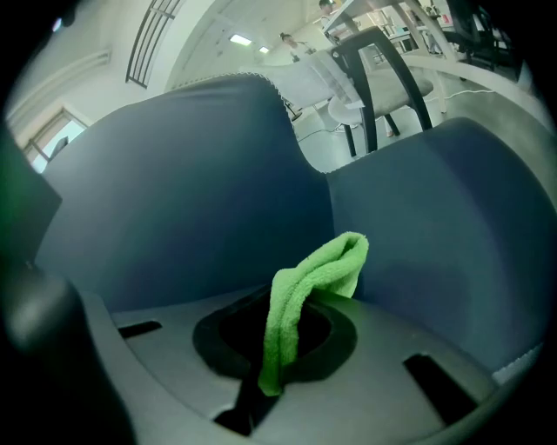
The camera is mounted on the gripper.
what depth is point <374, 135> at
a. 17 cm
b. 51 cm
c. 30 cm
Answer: c. 30 cm
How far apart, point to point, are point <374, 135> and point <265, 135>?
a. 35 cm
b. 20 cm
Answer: a. 35 cm
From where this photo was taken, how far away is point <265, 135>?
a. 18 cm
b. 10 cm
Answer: a. 18 cm
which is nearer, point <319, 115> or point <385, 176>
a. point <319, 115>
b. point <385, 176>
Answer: b. point <385, 176>
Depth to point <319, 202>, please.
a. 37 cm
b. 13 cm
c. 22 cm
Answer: c. 22 cm
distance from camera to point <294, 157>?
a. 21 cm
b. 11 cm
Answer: a. 21 cm
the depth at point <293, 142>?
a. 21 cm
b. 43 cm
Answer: a. 21 cm
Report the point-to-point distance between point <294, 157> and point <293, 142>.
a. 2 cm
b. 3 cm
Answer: b. 3 cm
